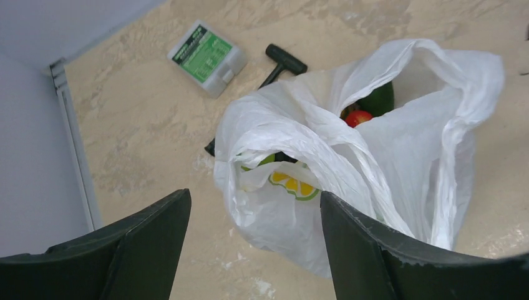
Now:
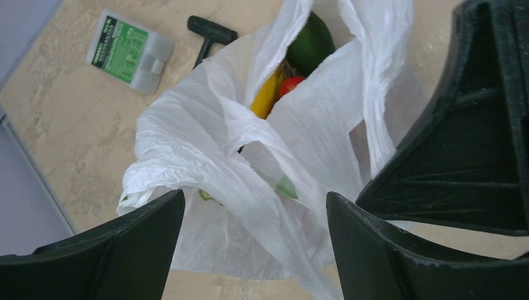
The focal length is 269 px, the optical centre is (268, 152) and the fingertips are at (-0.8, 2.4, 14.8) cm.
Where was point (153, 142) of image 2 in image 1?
[271, 118]
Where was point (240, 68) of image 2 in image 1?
[318, 92]
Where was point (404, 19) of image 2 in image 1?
[496, 86]
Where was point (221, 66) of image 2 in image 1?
[305, 86]
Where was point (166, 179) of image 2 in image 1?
[289, 146]
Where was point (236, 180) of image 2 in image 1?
[342, 163]
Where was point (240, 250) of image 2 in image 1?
[302, 234]
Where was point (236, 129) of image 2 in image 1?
[330, 131]
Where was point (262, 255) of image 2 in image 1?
[316, 247]
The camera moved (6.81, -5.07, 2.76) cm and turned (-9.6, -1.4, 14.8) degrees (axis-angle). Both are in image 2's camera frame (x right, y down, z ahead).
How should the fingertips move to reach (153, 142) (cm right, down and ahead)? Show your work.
Same point in image 1: (271, 118)
Lens distortion: small
Corrected for the turn = (271, 118) rotated by (9.6, 1.4, -14.8) degrees = (263, 71)
Shift in x = 263 - 153 = 110 px
Pixels from centre = 263 - 268 = -5 px
Depth = (focal length * move right - pixels from centre * move ahead) / shift = (269 * 6.81 - (-5) * 2.76) / 110 = (1831.89 - (-13.8)) / 110 = 1845.69 / 110 = 16.8 cm
Right of the camera = (x - centre x) * depth / focal length = (153 - 268) * 16.8 / 269 = -7.2 cm
Down from the camera = (y - centre y) * depth / focal length = (142 - 152) * 16.8 / 269 = -0.6 cm
From the fingertips = (right, down, depth) - fingertips = (-7.2, -0.6, 16.8) - (-0.8, 2.4, 14.8) = (-6.4, -3.0, 2.0) cm
Between the fingers? no
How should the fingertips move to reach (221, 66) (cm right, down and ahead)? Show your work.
Same point in image 1: (305, 86)
Lens distortion: small
Corrected for the turn = (305, 86) rotated by (9.6, 1.4, -14.8) degrees = (289, 27)
Shift in x = 289 - 221 = 68 px
Pixels from centre = 289 - 268 = 21 px
Depth = (focal length * move right - pixels from centre * move ahead) / shift = (269 * 6.81 - 21 * 2.76) / 68 = (1831.89 - 57.96) / 68 = 1773.93 / 68 = 26.1 cm
Right of the camera = (x - centre x) * depth / focal length = (221 - 268) * 26.1 / 269 = -4.6 cm
Down from the camera = (y - centre y) * depth / focal length = (66 - 152) * 26.1 / 269 = -8.3 cm
From the fingertips = (right, down, depth) - fingertips = (-4.6, -8.3, 26.1) - (-0.8, 2.4, 14.8) = (-3.8, -10.7, 11.3) cm
Between the fingers? no
